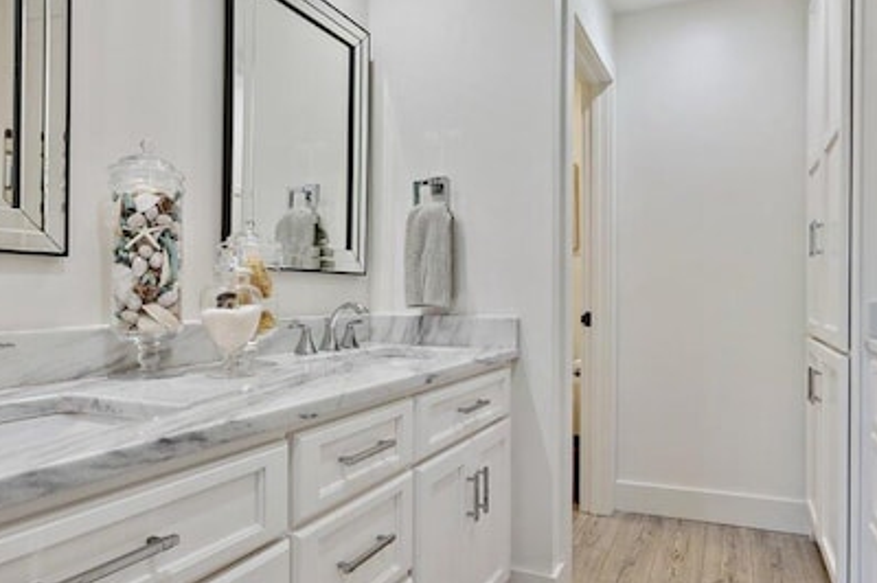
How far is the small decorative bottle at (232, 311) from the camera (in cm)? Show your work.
Edges: (233, 238), (239, 372)
Real size ≈ 30.5 cm
Apparent size = √((239 - 233)² + (372 - 238)²) = 134 px
Focal length ≈ 590 px
Depth = focal length × real size / apparent size = 590 × 30.5 / 134 = 134.3 cm
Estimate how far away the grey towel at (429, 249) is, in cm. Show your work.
Edges: (429, 200), (429, 310)
Real size ≈ 37.0 cm
Apparent size = 310 - 200 = 110 px
Depth = focal length × real size / apparent size = 590 × 37.0 / 110 = 198.5 cm
